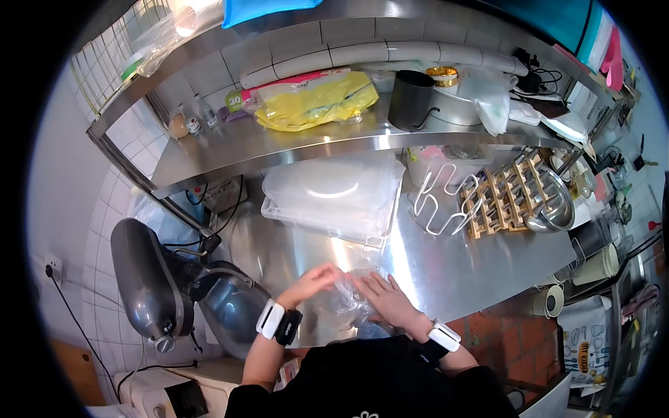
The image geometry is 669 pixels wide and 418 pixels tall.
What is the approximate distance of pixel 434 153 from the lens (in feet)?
2.084

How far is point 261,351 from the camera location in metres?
0.304

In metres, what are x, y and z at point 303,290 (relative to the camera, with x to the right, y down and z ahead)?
(-0.096, 0.134, 0.383)

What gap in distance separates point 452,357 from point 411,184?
55.0 centimetres

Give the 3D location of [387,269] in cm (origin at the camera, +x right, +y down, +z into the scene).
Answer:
(22.3, 32.5, 137.0)

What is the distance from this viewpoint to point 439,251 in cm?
64.9

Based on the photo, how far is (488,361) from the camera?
1004 mm

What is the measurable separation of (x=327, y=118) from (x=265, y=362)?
18.24 inches

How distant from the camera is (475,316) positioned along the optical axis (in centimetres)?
113.7

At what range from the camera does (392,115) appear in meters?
0.375

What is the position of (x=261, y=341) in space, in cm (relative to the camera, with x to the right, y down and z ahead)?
(-16.7, 22.1, 31.6)

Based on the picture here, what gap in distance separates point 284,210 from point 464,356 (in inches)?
22.34

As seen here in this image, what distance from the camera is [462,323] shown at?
1.130m

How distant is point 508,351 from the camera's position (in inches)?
38.76

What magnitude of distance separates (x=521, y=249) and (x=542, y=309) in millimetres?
492

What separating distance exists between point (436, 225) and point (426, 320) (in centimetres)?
36.5

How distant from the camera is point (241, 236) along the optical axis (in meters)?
0.939
